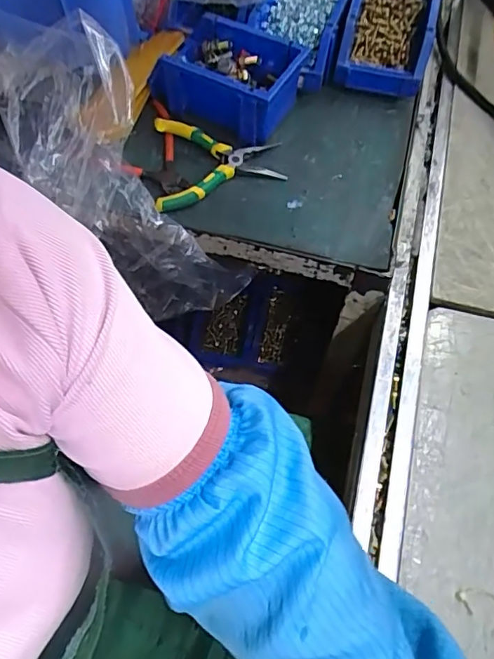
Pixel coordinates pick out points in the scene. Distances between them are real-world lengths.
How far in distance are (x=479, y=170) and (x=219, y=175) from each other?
12.18 inches

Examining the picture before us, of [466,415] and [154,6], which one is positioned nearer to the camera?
[466,415]

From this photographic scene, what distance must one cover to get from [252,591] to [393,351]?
0.28 m

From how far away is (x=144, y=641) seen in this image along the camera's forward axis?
0.43 m

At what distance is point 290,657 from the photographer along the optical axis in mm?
271

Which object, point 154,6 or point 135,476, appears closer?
point 135,476

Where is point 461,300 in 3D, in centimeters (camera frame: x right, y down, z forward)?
(21.2, -3.0, 51.0)

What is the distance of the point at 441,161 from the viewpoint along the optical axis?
605 millimetres

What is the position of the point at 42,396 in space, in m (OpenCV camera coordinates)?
(-0.083, 0.027, 0.206)

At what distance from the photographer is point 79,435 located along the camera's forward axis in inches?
9.24

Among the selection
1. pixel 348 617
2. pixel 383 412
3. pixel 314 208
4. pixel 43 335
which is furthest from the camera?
pixel 314 208

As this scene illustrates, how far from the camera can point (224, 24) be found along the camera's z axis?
0.57 m

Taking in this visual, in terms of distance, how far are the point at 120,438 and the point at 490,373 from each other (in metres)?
0.38

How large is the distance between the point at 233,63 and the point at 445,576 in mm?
545

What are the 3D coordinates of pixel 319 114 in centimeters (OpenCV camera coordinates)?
(8.7, -25.8, 59.9)

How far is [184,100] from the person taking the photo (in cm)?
57.8

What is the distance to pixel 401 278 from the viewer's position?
0.52m

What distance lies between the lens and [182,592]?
0.26m

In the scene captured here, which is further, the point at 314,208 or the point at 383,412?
the point at 314,208

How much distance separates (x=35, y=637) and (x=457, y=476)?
0.34m

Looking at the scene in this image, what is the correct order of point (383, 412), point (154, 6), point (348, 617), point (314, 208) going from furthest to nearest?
1. point (154, 6)
2. point (314, 208)
3. point (383, 412)
4. point (348, 617)

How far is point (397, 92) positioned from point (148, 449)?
1.797 ft

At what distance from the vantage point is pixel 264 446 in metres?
0.26
